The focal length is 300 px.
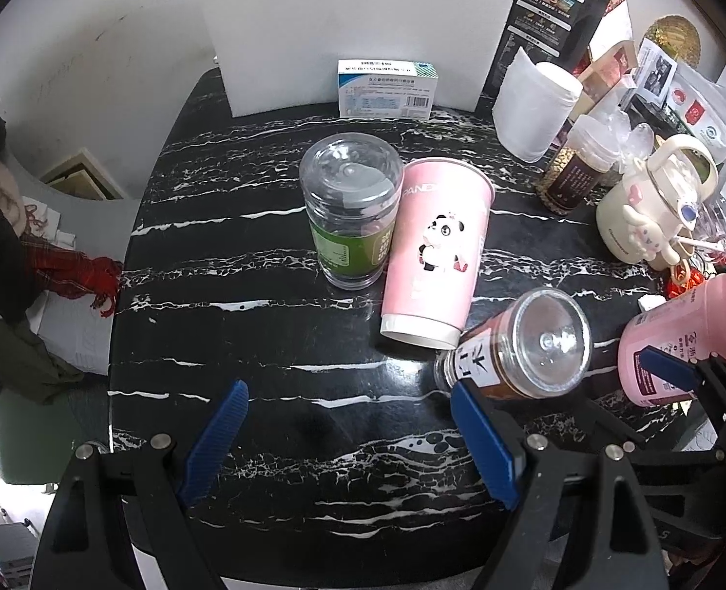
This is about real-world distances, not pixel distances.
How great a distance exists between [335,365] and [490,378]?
130 mm

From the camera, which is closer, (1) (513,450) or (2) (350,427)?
(1) (513,450)

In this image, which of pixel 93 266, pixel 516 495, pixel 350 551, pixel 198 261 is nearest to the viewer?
pixel 516 495

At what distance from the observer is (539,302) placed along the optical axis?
14.2cm

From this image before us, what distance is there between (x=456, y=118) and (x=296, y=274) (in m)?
0.309

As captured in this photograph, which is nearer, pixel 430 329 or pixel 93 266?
pixel 430 329

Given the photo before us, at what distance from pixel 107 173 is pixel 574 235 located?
1.095m

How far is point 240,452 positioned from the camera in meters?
0.213

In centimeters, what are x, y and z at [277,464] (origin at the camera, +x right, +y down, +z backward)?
(-6.9, 13.9, -21.2)

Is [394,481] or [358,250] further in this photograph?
[394,481]

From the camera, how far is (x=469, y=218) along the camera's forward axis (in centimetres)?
20.4

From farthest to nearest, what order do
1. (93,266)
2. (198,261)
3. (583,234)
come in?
(93,266) → (583,234) → (198,261)

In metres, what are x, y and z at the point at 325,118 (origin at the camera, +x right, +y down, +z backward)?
(-0.047, -0.230, -0.341)

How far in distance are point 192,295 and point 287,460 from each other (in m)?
0.176

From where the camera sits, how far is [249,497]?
199 millimetres

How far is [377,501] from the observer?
204mm

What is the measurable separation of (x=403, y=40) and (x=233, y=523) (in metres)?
0.536

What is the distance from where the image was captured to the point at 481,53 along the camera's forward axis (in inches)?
10.32

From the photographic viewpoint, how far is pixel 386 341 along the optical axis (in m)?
0.250

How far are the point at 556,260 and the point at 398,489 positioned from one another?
281 millimetres

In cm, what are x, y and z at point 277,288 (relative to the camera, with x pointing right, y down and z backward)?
(-7.7, -0.6, -26.2)

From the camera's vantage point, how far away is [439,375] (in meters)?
0.241

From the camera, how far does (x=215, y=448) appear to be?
0.077 metres
